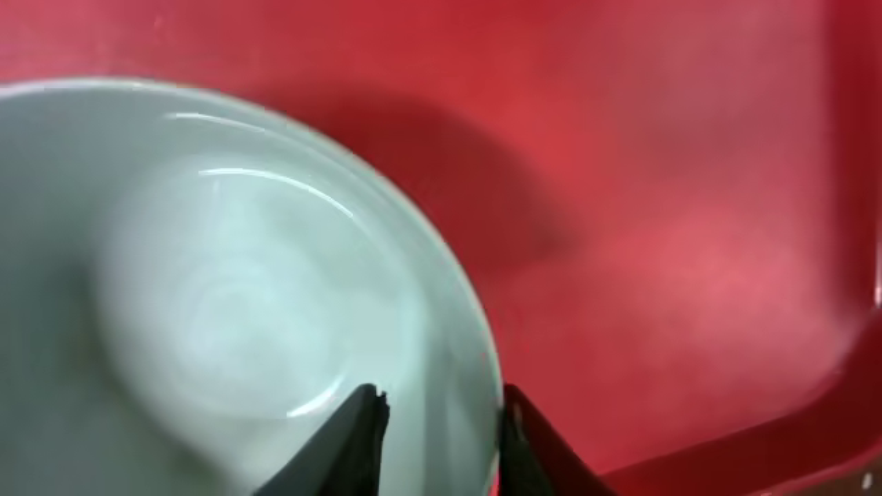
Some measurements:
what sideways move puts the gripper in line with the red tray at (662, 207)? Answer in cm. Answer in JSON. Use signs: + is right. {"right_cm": 6.4}
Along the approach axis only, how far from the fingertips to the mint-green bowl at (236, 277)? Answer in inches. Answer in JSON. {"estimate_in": 1.2}
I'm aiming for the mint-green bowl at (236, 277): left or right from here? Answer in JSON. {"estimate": "left"}
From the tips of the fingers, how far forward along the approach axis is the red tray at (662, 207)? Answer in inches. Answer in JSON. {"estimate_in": 2.0}
